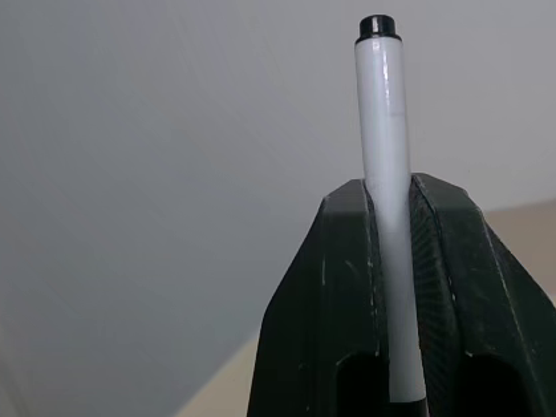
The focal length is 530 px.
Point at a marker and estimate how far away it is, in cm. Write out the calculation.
Position in the image: (388, 214)
Edges: (376, 16), (402, 402)
Size in the image = sqrt((402 - 376)^2 + (402 - 16)^2) = 387 px
Actual size ≈ 6.9 cm
Depth = focal length * actual size / size in the image = 530 * 6.9 / 387 = 9.4 cm
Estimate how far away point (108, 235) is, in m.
0.815
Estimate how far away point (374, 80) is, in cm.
10.1
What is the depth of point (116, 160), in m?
0.771
